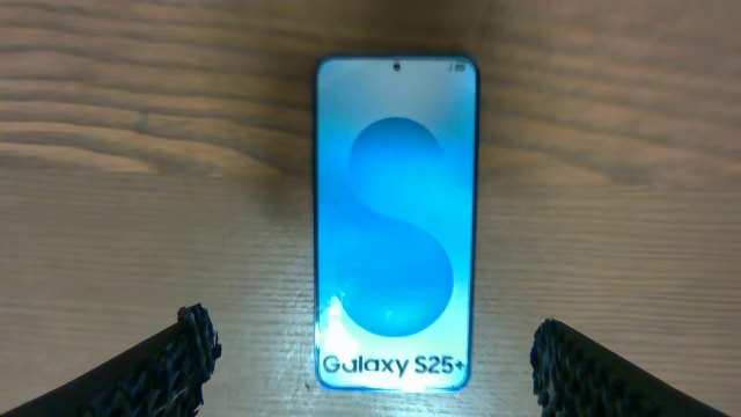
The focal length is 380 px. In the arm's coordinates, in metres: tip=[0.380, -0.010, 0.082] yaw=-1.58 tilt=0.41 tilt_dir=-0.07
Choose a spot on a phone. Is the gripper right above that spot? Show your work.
Phone: pixel (395, 102)
Going straight down, the gripper lands at: (366, 273)
Error right in the picture ~ 0.011 m
Error up in the picture ~ 0.078 m
Picture right, in the arm's axes = (cos(yaw), sin(yaw)) = (cos(-1.58), sin(-1.58)) = (-0.009, -1.000)
Picture up, in the arm's axes = (-sin(yaw), cos(yaw)) = (1.000, -0.009)
Move = error right * picture right + error up * picture up = 0.011 * (-0.009, -1.000) + 0.078 * (1.000, -0.009) = (0.078, -0.012) m
Target = tip + move = (0.380, -0.010) + (0.078, -0.012) = (0.458, -0.022) m
Length of the move = sqrt(0.078**2 + (-0.012)**2) = 0.079 m
Lined up (within 0.02 m)? 0.079 >= 0.02, so no
